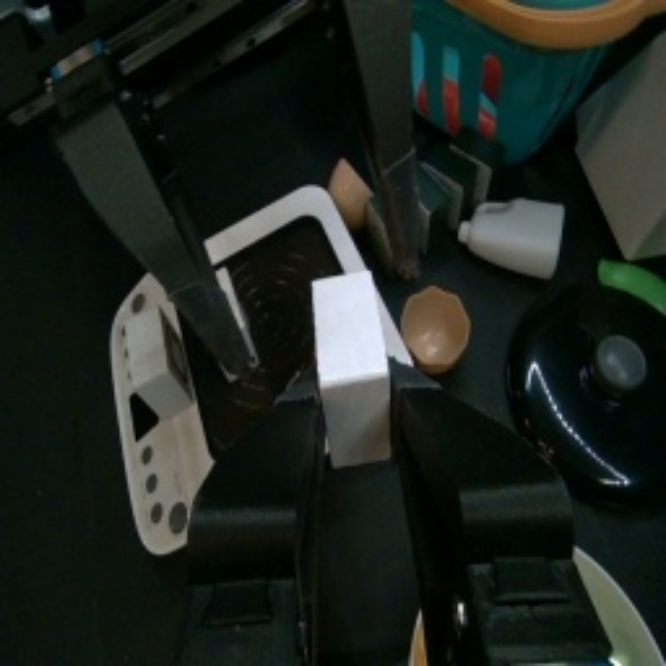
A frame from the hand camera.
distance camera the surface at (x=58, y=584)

about 27.9 centimetres

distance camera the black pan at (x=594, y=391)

about 27.5 centimetres

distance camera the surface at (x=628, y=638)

about 20.5 centimetres

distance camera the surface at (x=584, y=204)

about 37.5 centimetres

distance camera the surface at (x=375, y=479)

about 28.6 centimetres

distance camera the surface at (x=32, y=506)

about 30.7 centimetres

